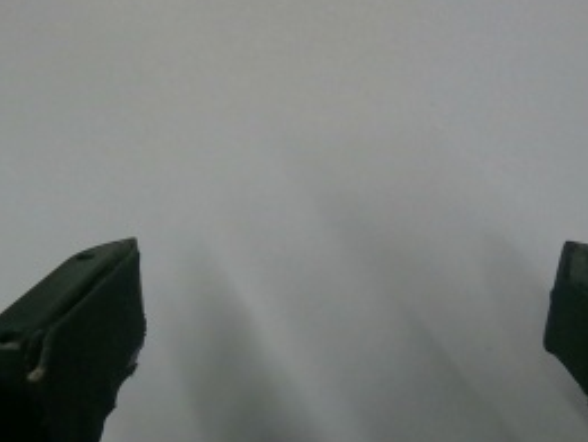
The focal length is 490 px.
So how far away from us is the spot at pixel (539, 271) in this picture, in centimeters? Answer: 13.6 cm
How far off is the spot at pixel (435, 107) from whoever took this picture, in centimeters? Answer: 17.1 cm
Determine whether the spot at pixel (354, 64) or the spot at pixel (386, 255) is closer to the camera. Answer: the spot at pixel (386, 255)
